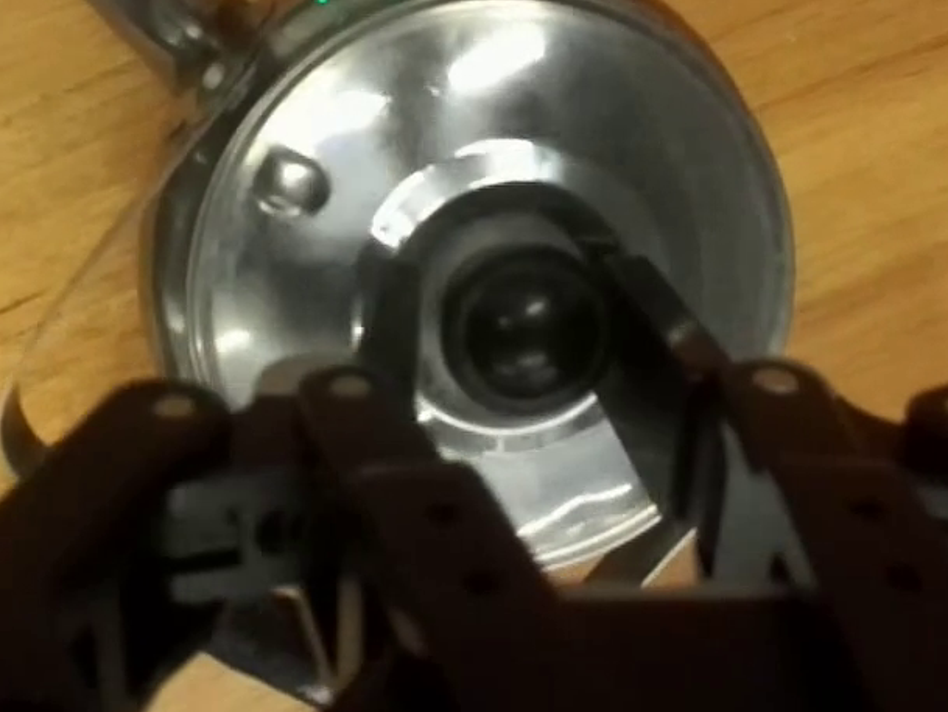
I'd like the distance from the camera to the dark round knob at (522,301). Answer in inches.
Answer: 6.3 inches
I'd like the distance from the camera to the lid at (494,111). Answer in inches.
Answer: 6.7 inches
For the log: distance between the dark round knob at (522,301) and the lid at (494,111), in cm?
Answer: 3.0 centimetres
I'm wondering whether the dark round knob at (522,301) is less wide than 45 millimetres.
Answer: Yes
